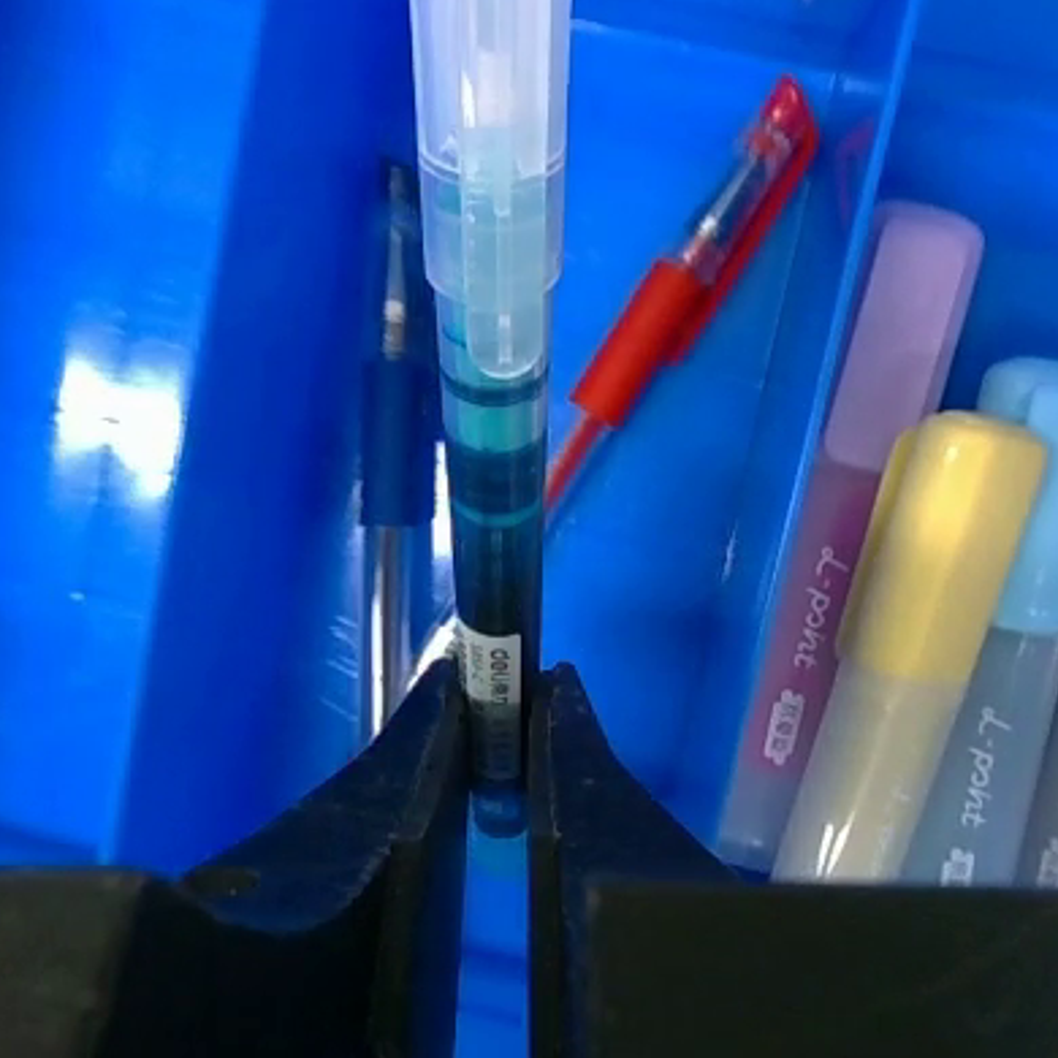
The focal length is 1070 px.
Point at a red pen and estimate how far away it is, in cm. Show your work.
Location: (698, 278)
Endpoints: (644, 275), (709, 319)
Span in the image = √((709 - 644)² + (319 - 275)²) = 78 px
Real span ≈ 1.4 cm
Distance = focal length · real span / span in the image = 1070 · 1.4 / 78 = 19.2 cm
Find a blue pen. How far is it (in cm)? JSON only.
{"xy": [386, 427], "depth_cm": 19.5}
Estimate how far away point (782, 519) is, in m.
0.146
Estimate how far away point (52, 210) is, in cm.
20.1
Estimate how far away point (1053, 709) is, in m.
0.180
